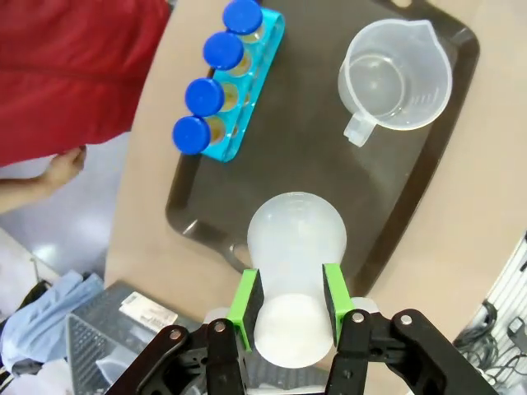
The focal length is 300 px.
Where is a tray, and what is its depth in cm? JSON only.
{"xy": [295, 148], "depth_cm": 35.4}
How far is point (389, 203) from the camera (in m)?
0.355
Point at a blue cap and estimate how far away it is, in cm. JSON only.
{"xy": [191, 135], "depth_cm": 25.3}
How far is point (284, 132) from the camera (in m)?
0.351
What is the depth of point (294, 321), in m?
0.121
